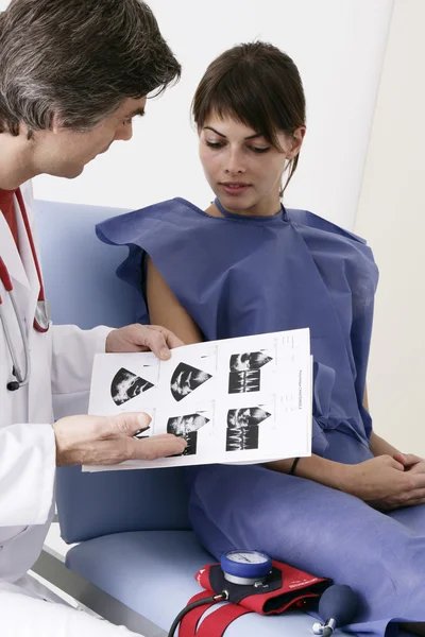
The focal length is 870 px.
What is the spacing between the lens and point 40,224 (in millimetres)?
1771

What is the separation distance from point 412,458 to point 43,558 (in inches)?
28.9

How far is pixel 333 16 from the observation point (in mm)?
3422

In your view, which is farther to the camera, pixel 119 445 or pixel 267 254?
pixel 267 254

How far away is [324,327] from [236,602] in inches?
25.5

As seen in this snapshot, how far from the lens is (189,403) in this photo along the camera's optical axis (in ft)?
4.41

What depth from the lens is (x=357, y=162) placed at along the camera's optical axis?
3654mm

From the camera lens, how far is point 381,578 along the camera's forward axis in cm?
127

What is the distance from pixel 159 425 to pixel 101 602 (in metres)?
0.37

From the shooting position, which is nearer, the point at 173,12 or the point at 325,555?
the point at 325,555

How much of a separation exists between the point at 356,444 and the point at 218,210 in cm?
56

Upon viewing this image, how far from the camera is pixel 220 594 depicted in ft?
4.25

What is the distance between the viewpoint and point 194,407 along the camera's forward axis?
4.40 feet

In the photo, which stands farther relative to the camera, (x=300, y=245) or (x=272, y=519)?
(x=300, y=245)

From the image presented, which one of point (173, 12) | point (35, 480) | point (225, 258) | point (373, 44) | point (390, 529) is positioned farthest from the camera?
point (373, 44)

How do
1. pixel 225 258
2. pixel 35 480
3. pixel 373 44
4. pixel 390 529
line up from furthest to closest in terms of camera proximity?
1. pixel 373 44
2. pixel 225 258
3. pixel 390 529
4. pixel 35 480

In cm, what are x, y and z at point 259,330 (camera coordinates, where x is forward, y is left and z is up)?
(167, -9, -2)

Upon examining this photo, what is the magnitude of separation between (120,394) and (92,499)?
35cm

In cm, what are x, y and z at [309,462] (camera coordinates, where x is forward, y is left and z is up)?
(154, -17, -25)

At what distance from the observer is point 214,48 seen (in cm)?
309

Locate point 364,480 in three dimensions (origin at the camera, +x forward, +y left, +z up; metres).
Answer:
(1.52, -0.27, -0.28)

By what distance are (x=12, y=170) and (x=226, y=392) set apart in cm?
46

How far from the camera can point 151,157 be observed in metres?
2.98
